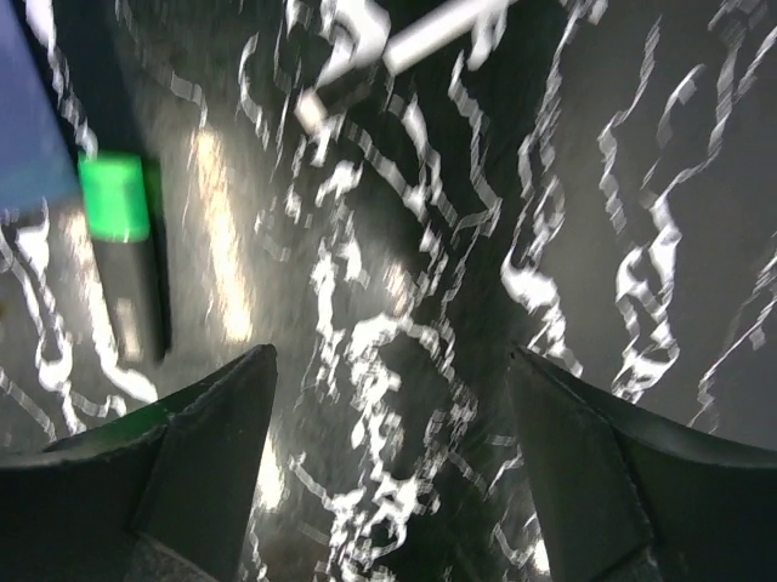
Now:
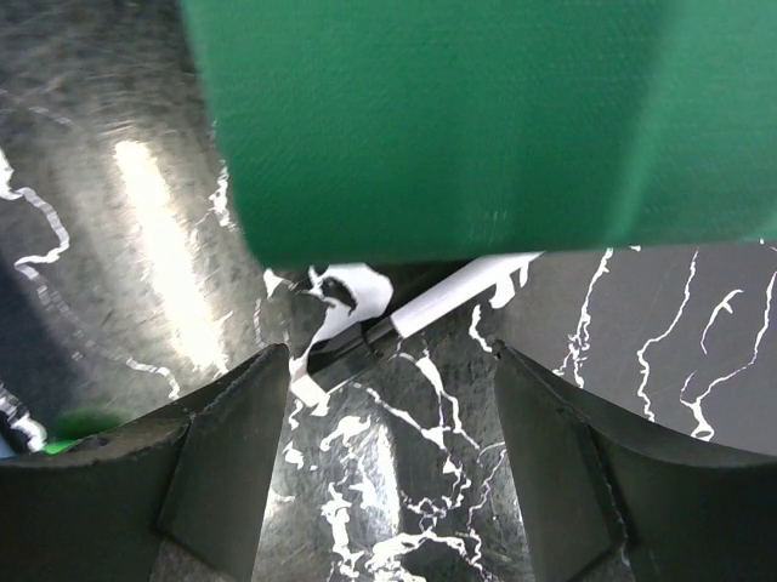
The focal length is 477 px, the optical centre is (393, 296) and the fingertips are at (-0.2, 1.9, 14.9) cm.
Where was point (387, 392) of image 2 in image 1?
[379, 135]
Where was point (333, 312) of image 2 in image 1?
[338, 49]
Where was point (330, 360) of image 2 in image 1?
[333, 100]
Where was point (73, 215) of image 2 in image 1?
out of view
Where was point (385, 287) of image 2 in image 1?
[384, 22]
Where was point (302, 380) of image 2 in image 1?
[307, 103]
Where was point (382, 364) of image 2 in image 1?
[376, 115]
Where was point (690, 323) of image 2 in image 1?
[652, 100]
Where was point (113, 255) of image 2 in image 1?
out of view
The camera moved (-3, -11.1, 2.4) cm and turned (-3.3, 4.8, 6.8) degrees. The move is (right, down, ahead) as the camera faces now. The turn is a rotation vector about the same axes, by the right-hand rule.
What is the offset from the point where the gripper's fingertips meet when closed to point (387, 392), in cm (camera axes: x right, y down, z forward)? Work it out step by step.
In image 1: (379, 135)
Lens distortion: small
Without the rotation = (379, 135) rotated by (3.3, -4.8, -6.8) degrees = (317, 108)
Shift in y = 108 - 392 = -284 px
Pixels from centre = 108 - 296 = -188 px
Depth = (focal length * move down - pixels from centre * move ahead) / shift = (477 * (-11.1) - (-188) * 2.4) / (-284) = (-5294.7 - (-451.2)) / (-284) = -4843.5 / (-284) = 17.1 cm
Right of the camera = (x - centre x) * depth / focal length = (387 - 393) * 17.1 / 477 = -0.2 cm
Down from the camera = (y - centre y) * depth / focal length = (392 - 296) * 17.1 / 477 = 3.4 cm
From the fingertips = (right, down, depth) - fingertips = (-0.2, 3.4, 17.1) - (-0.2, 1.9, 14.9) = (0.0, 1.5, 2.2) cm
Between the fingers? no
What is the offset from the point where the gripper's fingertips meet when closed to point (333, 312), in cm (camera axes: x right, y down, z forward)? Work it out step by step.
In image 1: (338, 49)
Lens distortion: small
Without the rotation = (338, 49) rotated by (3.3, -4.8, -6.8) degrees = (262, 20)
Shift in y = 20 - 312 = -292 px
Pixels from centre = 20 - 296 = -276 px
Depth = (focal length * move down - pixels from centre * move ahead) / shift = (477 * (-11.1) - (-276) * 2.4) / (-292) = (-5294.7 - (-662.4)) / (-292) = -4632.3 / (-292) = 15.9 cm
Right of the camera = (x - centre x) * depth / focal length = (333 - 393) * 15.9 / 477 = -2.0 cm
Down from the camera = (y - centre y) * depth / focal length = (312 - 296) * 15.9 / 477 = 0.5 cm
From the fingertips = (right, down, depth) - fingertips = (-2.0, 0.5, 15.9) - (-0.2, 1.9, 14.9) = (-1.8, -1.4, 1.0) cm
Between the fingers? no
